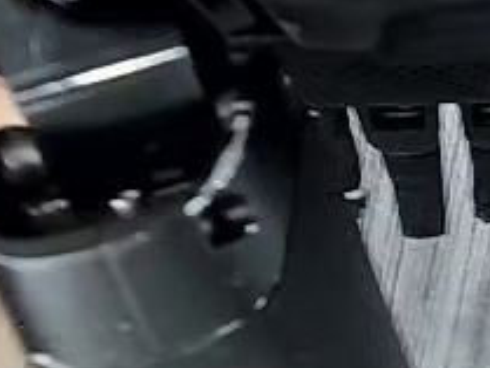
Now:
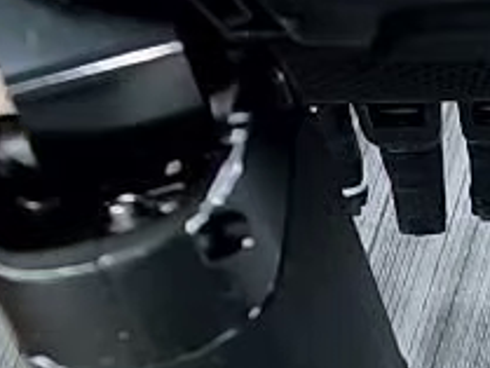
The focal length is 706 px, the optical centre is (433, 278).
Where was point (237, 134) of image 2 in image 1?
on the gripper
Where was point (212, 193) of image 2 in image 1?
moved
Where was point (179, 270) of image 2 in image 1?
on the gripper
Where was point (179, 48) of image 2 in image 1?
on the gripper
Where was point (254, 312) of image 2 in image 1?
on the gripper
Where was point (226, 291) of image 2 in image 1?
on the gripper
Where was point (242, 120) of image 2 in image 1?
on the gripper
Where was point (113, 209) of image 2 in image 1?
on the gripper
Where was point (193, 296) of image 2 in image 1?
on the gripper
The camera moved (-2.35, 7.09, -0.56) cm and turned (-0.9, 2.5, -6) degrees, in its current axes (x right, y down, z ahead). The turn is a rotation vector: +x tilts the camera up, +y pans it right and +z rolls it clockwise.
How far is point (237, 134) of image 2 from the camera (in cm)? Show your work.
Match in image 1: it moves with the camera, so can't triangulate
Depth ~ 6.0 cm
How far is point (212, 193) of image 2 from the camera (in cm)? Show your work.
Match in image 1: it moved, so can't triangulate
Depth ~ 5.8 cm
